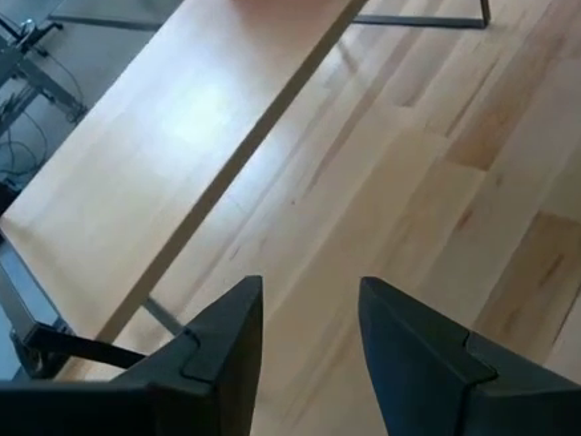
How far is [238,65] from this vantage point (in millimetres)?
294

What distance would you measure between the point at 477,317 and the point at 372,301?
22.1cm

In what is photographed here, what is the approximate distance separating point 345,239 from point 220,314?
11.26 inches

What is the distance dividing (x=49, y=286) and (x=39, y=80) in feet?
9.032

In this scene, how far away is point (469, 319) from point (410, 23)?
12.80 inches

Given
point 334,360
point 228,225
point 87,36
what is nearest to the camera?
point 334,360

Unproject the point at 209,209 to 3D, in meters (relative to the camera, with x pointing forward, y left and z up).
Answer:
(0.248, 0.047, 0.005)

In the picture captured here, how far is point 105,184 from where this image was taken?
299 millimetres

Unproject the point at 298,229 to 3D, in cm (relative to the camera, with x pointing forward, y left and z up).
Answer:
(38.9, -0.7, -1.0)

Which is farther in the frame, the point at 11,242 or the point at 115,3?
the point at 115,3

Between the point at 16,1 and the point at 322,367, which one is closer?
the point at 322,367

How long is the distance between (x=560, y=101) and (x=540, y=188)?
0.079m

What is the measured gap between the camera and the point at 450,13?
17.33 inches

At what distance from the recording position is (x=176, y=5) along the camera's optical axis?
2.656m

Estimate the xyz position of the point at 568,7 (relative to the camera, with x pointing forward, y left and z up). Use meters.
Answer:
(0.375, -0.239, 0.181)

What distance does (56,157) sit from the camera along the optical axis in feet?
1.193

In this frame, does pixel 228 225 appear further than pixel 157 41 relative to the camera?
Yes

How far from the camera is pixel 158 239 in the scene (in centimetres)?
24.0

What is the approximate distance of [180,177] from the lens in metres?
0.262

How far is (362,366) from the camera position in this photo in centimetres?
30.1

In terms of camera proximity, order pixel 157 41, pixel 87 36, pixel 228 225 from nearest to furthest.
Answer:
pixel 157 41
pixel 228 225
pixel 87 36

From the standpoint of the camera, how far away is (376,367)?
0.091 meters

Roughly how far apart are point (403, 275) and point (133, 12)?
126.43 inches
